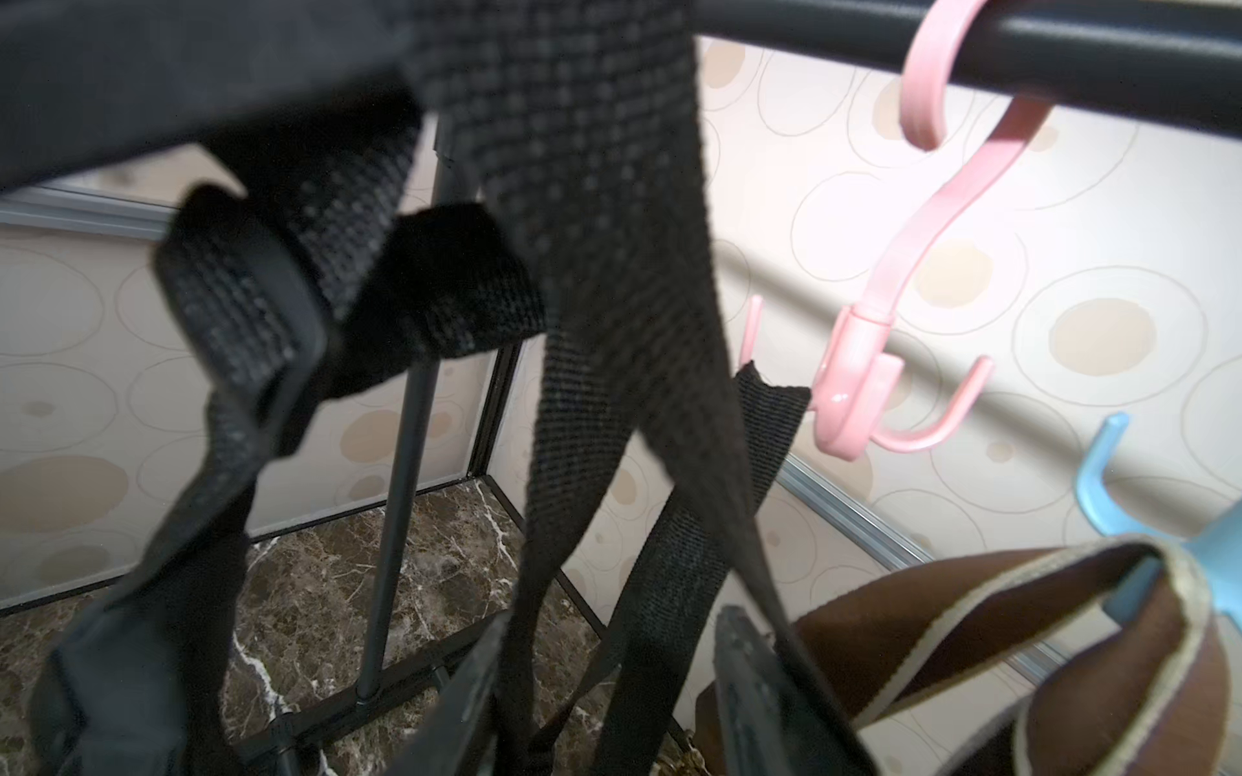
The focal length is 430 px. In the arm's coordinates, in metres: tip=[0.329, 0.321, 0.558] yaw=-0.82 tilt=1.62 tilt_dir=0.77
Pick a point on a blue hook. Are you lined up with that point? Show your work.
Blue hook: at (1097, 505)
Spot straight below the gripper: below the image
Error right in the image ≈ 0.132 m
Error up in the image ≈ 0.041 m
Image right, in the arm's axes = (cos(yaw), sin(yaw)) = (cos(-0.82), sin(-0.82)) = (0.682, -0.731)
Image up, in the arm's axes = (-sin(yaw), cos(yaw)) = (0.731, 0.682)
Move = error right × image right + error up × image up = 0.132 × (0.682, -0.731) + 0.041 × (0.731, 0.682) = (0.120, -0.069) m
New position = tip + move = (0.329, 0.321) + (0.120, -0.069) = (0.449, 0.252) m
Length of the move = √(0.120² + (-0.069)²) = 0.138 m
Lined up (within 0.02 m)? 0.138 ≥ 0.02, so no
